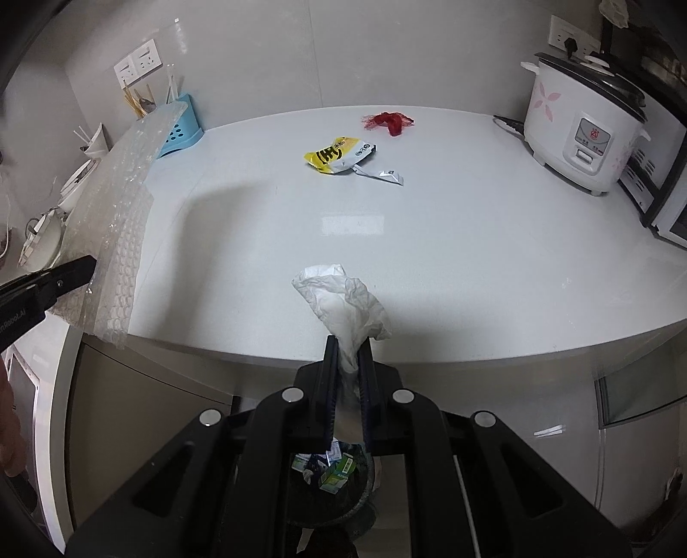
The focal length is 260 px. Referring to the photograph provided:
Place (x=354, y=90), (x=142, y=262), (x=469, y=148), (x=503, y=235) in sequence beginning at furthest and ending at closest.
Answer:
1. (x=354, y=90)
2. (x=469, y=148)
3. (x=142, y=262)
4. (x=503, y=235)

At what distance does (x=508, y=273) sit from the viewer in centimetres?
24.9

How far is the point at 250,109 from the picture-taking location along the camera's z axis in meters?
0.510

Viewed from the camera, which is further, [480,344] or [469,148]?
[469,148]

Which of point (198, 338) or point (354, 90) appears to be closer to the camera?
point (198, 338)

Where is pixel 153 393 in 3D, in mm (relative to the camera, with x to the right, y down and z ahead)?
(-499, 288, 487)

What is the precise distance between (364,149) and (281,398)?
0.372m

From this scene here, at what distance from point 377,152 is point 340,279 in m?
0.328

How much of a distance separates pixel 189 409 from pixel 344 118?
2.880ft

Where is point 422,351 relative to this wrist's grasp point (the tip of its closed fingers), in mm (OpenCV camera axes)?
(61, 25, 87)

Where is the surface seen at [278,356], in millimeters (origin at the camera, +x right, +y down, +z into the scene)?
(-63, 68, 223)

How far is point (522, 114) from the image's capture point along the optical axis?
0.450 m

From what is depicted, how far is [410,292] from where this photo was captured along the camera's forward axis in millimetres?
247

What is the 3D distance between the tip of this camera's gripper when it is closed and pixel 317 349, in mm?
103

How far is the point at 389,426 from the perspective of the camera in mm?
67

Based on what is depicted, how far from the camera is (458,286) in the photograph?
0.807 ft

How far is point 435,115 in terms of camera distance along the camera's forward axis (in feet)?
1.537

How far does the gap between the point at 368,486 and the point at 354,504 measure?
0.056 meters

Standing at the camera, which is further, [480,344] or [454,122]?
[454,122]

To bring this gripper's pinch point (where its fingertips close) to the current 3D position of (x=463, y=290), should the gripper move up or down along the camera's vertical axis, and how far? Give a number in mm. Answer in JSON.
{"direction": "up", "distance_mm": 26}

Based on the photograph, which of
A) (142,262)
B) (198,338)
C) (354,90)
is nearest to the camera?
(198,338)

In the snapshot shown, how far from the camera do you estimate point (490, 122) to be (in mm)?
456

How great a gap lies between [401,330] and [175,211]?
39.3 centimetres

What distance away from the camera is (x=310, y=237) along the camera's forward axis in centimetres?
29.5

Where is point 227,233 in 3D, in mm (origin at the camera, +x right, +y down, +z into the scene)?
(-158, -60, 314)

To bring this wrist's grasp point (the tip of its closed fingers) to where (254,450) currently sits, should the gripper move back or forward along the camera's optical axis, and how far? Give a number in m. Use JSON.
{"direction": "back", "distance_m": 0.078}

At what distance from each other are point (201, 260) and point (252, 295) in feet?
0.329
